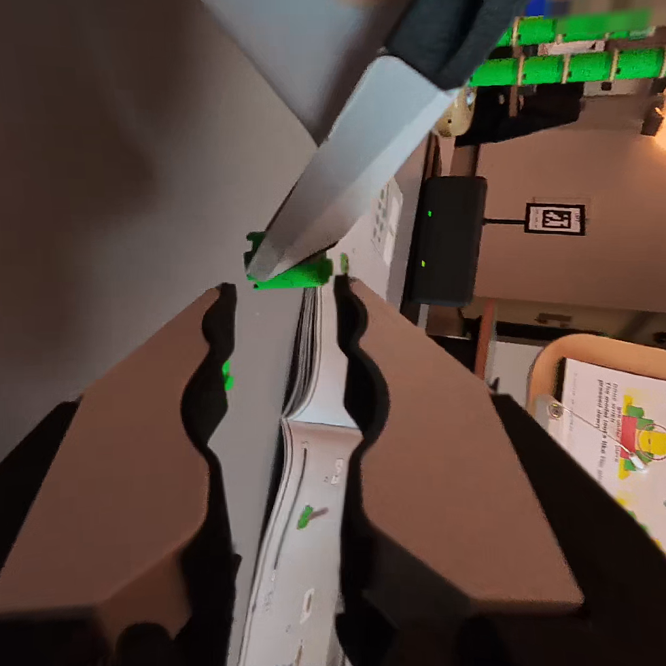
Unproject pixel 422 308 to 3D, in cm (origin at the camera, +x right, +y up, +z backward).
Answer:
(10.0, 2.9, -64.9)

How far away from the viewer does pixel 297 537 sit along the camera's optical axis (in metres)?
0.30

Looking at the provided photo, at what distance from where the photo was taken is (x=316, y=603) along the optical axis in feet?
1.20

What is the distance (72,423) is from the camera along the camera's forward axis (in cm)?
8.6

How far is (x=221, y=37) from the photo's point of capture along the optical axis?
6.95 inches

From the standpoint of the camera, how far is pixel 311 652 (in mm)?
370

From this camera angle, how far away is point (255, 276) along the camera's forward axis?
137mm

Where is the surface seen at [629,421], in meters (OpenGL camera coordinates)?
(0.248, -0.075, -0.486)

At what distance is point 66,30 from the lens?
11.7cm

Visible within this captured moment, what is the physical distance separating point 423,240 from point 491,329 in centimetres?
123.5

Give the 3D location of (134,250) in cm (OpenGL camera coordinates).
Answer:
(-5.5, 2.3, -14.7)

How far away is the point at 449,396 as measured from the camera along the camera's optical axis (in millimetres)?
97

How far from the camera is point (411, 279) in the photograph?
56.3 centimetres
